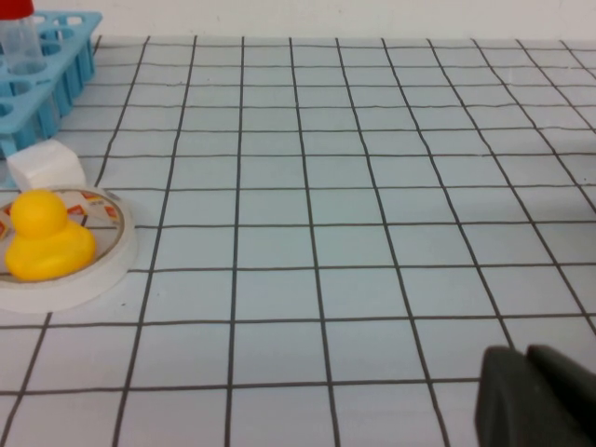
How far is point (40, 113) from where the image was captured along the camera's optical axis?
37.4 cm

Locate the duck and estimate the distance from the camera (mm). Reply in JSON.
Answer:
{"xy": [42, 237], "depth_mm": 284}

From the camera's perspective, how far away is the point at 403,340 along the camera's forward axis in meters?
0.283

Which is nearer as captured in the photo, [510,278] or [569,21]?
[510,278]

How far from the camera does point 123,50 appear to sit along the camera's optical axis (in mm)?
512

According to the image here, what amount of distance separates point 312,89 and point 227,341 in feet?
0.884

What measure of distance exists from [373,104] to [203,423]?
30.6cm

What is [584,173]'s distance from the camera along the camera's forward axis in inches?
15.93

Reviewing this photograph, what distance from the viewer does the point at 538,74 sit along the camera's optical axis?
521mm

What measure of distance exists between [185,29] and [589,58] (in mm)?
394

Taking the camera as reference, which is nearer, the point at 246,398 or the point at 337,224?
the point at 246,398

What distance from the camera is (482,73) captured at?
0.518 meters

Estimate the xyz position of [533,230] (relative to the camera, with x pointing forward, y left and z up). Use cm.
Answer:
(35.4, -15.1, 0.0)

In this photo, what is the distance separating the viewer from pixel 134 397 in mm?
251

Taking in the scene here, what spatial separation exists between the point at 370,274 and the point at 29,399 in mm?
180

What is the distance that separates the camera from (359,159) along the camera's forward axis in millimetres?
402

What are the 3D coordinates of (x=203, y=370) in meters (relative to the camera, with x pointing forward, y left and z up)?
(0.263, 0.041, -0.065)

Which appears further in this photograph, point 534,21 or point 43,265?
point 534,21
